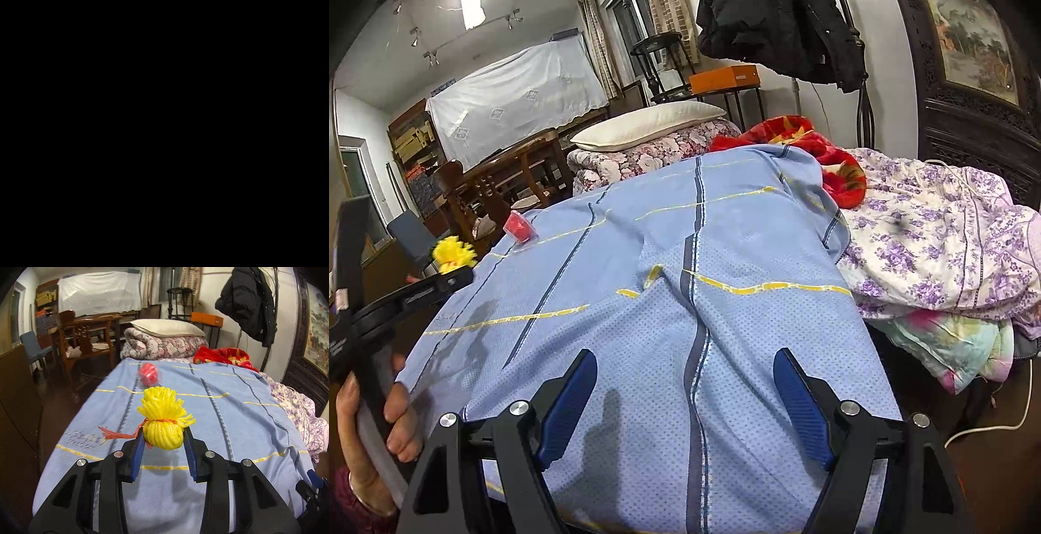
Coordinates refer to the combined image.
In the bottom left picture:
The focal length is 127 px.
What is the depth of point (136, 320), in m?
1.007
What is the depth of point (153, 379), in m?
0.264
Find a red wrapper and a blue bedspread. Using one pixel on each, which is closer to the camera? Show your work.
Red wrapper: pixel (148, 375), depth ≈ 25.3 cm
Blue bedspread: pixel (236, 431), depth ≈ 18.3 cm
Compare the depths: 18.3 < 25.3
Answer: blue bedspread
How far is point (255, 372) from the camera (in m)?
0.423
